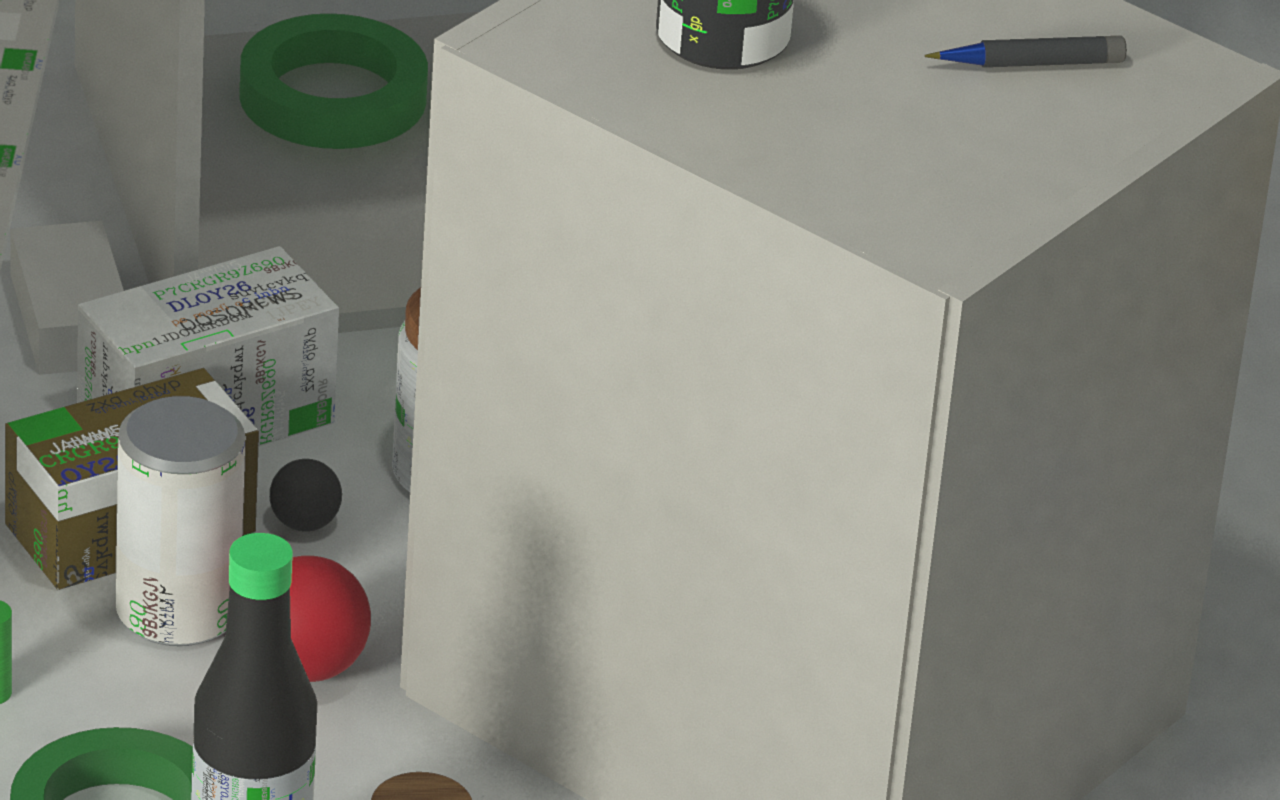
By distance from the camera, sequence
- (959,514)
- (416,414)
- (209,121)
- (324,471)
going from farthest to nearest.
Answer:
(209,121)
(324,471)
(416,414)
(959,514)

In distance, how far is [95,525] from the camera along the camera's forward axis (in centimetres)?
303.0

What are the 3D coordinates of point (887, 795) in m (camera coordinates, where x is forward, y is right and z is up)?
(2.783, 0.121, -0.194)

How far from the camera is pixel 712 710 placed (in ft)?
9.308

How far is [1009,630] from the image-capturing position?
279.8 cm

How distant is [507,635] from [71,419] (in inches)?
11.64

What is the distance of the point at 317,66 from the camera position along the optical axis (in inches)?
135.93

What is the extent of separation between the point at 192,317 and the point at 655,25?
442 millimetres

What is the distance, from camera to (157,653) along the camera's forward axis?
300.5 cm

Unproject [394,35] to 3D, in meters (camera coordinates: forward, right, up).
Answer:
(3.442, -0.149, 0.221)

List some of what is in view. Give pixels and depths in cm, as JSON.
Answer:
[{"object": "marker", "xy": [1038, 51], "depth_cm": 276.6}]

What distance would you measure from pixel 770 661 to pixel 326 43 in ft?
2.568

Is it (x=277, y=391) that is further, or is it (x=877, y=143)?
(x=277, y=391)

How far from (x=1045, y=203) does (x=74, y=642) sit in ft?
2.073

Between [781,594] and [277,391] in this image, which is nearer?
[781,594]

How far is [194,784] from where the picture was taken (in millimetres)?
2775

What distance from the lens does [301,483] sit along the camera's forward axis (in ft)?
10.085

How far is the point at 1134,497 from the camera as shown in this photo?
2.851 meters
